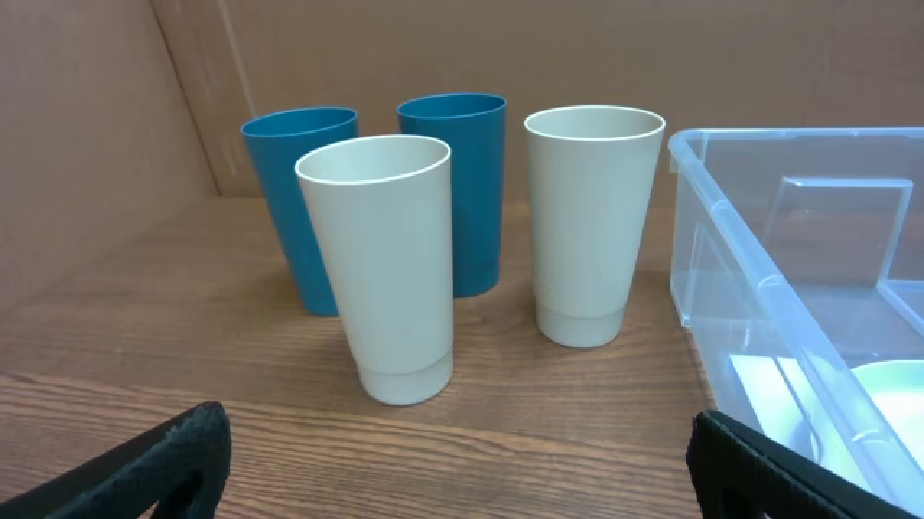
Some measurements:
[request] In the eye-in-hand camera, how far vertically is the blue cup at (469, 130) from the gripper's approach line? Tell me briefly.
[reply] Should be 0.6 centimetres up.
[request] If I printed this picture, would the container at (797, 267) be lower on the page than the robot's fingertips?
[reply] No.
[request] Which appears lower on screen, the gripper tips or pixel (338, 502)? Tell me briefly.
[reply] In the shot, pixel (338, 502) appears lower than the gripper tips.
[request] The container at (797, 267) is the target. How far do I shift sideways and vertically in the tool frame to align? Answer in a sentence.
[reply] The gripper should go 29.1 centimetres right and 11.1 centimetres down.
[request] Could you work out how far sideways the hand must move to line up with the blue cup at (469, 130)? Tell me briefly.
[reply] Best guess: 0.4 centimetres right.
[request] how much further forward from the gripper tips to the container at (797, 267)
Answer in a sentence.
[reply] It's 29.1 centimetres.
